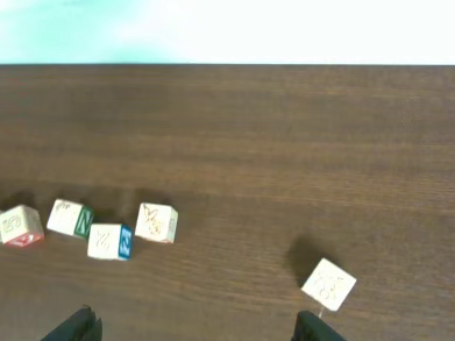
(1) In the image, does the pale block near (329, 284) appear up or down from the pale cube near (156, 215)?
Solution: down
(2) Someone wants to drag the pale block near (329, 284) to the pale cube near (156, 215). Do they drag it right or left in the picture?
Solution: left
